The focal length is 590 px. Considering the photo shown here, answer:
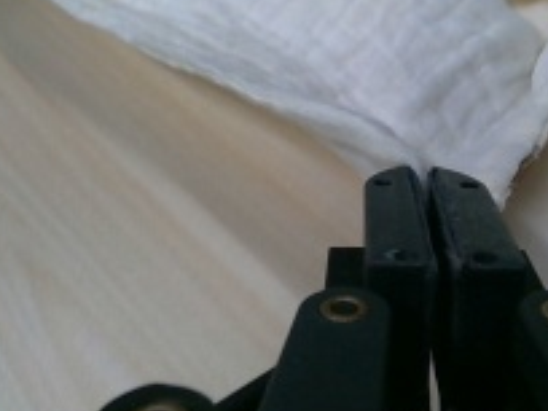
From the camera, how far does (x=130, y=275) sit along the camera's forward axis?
0.572ft

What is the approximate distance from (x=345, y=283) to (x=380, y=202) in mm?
16

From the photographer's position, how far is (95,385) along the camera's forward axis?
6.37 inches

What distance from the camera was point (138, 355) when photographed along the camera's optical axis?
0.162m

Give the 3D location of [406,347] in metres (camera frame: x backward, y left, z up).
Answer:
(-0.076, -0.018, -0.019)

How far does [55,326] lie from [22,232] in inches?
1.44

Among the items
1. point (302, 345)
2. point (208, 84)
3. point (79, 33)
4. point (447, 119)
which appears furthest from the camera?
point (79, 33)

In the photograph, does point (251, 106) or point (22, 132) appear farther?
point (22, 132)

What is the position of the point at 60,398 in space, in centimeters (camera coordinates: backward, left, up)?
(-16.3, 5.4, -5.0)

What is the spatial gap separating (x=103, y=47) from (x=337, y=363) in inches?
7.59

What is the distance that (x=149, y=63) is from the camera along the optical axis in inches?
8.40

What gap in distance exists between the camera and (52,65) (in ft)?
0.750

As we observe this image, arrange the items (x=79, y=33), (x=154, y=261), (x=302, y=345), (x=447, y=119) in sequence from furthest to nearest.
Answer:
(x=79, y=33), (x=154, y=261), (x=447, y=119), (x=302, y=345)

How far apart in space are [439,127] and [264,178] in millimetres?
55

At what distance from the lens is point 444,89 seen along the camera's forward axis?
0.495 feet

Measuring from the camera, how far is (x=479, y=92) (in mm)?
152

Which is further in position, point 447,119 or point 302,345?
point 447,119

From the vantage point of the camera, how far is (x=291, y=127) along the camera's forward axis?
180mm

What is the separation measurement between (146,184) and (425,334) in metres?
0.129

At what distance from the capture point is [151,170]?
0.189 meters

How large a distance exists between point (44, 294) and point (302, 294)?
0.077 metres

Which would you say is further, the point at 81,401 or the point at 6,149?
the point at 6,149

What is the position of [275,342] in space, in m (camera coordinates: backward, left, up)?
(-0.151, -0.001, -0.034)
